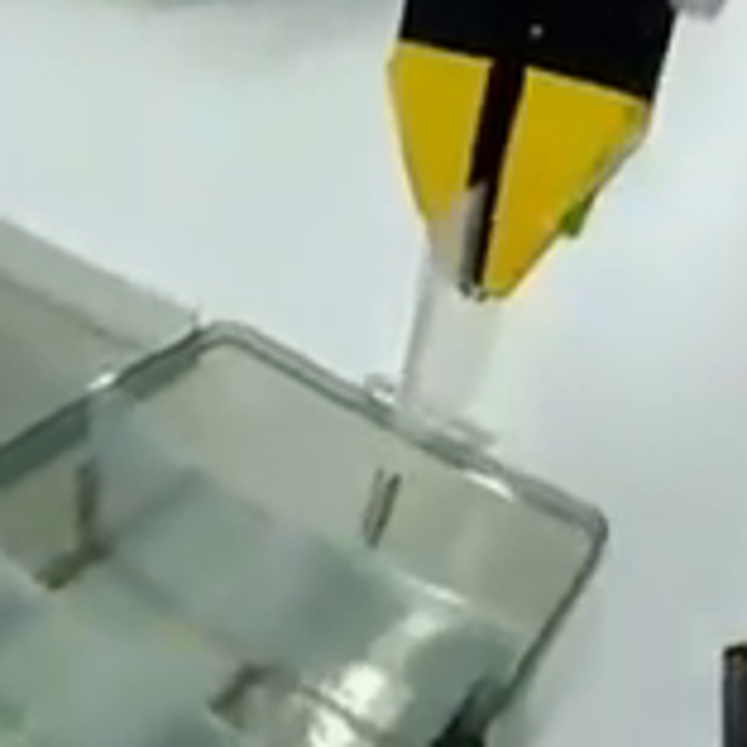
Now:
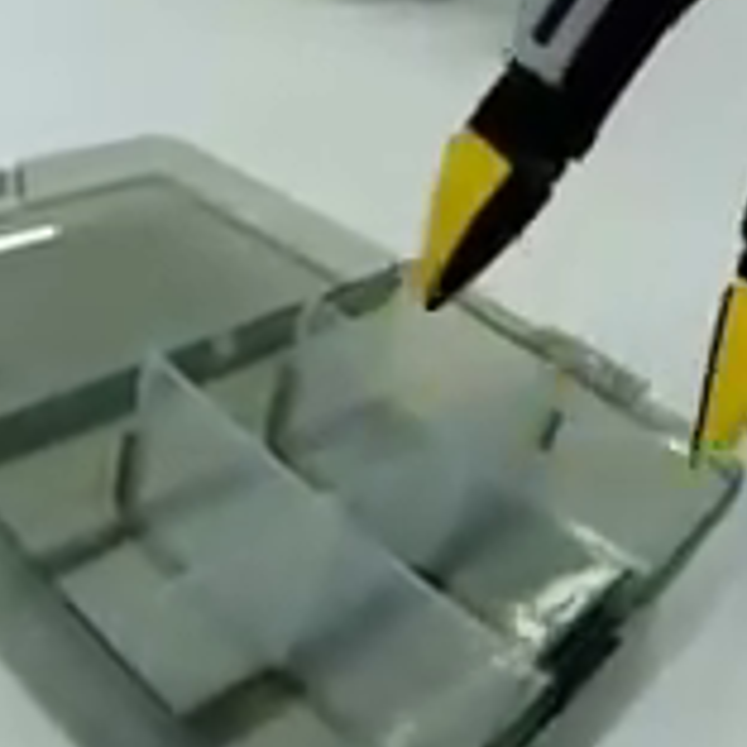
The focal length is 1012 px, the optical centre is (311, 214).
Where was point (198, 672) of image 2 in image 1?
out of view
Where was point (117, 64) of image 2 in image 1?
out of view
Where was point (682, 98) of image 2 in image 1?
hidden
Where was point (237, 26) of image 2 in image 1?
[31, 51]
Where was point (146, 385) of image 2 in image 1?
out of view
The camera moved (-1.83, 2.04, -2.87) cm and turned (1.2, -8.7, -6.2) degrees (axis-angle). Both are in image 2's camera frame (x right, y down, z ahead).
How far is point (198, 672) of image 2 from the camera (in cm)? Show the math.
In image 1: out of view, so can't triangulate
Depth ≈ 20.5 cm
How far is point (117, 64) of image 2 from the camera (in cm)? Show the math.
In image 1: out of view, so can't triangulate
Depth ≈ 50.3 cm
